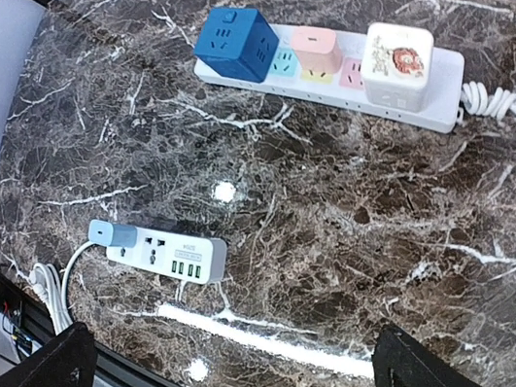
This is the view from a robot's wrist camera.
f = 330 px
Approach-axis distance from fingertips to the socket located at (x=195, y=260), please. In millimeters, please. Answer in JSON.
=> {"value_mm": 211}
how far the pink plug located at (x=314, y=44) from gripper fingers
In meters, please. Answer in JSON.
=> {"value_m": 0.268}
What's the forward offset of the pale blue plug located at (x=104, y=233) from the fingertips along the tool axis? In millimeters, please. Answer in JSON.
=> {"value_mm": 229}
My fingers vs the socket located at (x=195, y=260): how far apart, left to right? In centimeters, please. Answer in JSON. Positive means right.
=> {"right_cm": -4.2}
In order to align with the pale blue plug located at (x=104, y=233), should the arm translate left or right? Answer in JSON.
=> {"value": "left"}
